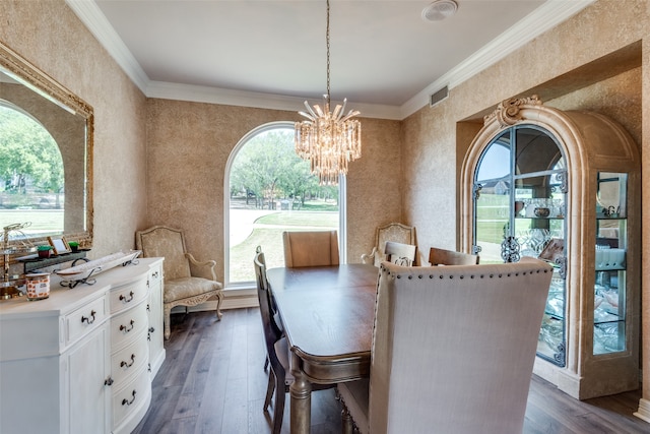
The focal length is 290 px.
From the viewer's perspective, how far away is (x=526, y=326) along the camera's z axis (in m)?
1.03

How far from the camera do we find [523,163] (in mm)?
2453

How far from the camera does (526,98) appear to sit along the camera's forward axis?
237 centimetres

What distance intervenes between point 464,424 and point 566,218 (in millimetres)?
1775

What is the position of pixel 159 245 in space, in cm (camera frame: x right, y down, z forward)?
(-194, 33, 344)

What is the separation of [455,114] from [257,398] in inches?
132

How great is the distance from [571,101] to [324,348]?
115 inches

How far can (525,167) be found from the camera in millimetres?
2439

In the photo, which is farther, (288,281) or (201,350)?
(201,350)

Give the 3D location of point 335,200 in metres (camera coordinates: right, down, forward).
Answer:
(0.16, -0.25, 4.42)

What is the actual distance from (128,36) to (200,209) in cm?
192

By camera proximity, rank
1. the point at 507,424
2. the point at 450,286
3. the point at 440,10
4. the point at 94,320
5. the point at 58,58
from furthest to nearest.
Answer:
the point at 440,10 > the point at 58,58 > the point at 94,320 > the point at 507,424 > the point at 450,286

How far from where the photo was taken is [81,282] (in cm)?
156

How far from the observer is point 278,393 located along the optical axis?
1588mm

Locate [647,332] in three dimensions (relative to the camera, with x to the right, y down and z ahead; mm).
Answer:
(1914, 687, 1734)

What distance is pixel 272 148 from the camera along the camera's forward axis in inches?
162

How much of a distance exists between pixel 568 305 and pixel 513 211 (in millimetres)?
819

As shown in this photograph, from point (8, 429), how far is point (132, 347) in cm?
65

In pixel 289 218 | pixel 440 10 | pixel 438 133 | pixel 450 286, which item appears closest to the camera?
pixel 450 286

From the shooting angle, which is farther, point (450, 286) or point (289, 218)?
point (289, 218)

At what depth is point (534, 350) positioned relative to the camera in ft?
3.51

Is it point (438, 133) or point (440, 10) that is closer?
point (440, 10)

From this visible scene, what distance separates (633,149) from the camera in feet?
6.75
